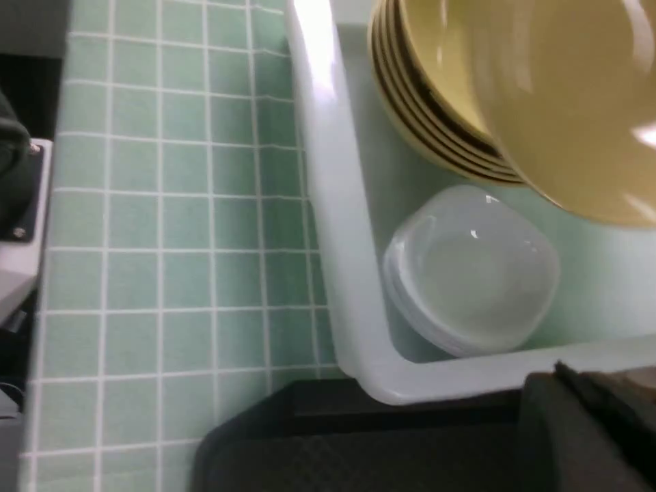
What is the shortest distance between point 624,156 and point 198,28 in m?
0.385

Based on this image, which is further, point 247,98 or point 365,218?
point 247,98

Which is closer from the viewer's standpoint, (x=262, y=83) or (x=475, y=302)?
(x=475, y=302)

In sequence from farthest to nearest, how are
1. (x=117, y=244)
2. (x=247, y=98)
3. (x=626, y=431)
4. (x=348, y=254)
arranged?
(x=247, y=98)
(x=117, y=244)
(x=348, y=254)
(x=626, y=431)

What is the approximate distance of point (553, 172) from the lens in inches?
13.15

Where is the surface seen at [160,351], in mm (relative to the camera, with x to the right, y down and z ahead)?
(-122, 77, 455)

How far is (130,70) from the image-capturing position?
531mm

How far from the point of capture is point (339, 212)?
369mm

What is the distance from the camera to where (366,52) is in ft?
1.921

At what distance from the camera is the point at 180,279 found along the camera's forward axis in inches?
18.79

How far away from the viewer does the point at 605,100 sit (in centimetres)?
35.1

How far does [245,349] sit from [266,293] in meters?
0.048

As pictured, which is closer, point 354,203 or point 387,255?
point 354,203

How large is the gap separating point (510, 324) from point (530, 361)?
10.5cm

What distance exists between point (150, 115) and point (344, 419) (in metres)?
0.292

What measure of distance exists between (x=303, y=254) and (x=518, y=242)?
175 mm

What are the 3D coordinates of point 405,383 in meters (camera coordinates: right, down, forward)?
(0.043, 0.075, 0.339)

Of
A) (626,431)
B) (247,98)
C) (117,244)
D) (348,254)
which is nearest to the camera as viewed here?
(626,431)

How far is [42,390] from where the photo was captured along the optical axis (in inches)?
16.76

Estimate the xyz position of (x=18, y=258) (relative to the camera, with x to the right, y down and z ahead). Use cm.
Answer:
(-22.7, 0.9, 46.2)

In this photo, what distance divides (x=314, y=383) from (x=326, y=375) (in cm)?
3.8

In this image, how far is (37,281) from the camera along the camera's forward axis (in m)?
0.466

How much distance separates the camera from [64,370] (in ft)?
1.423
